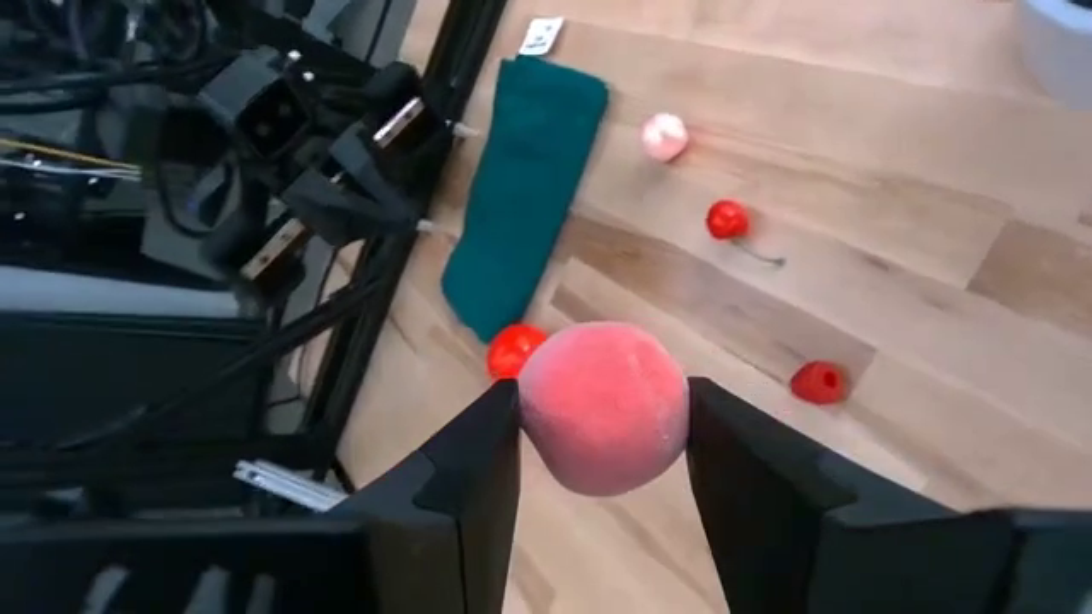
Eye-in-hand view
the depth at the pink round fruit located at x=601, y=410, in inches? 3.7 inches.
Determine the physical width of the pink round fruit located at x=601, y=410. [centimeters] 3.0 centimeters.
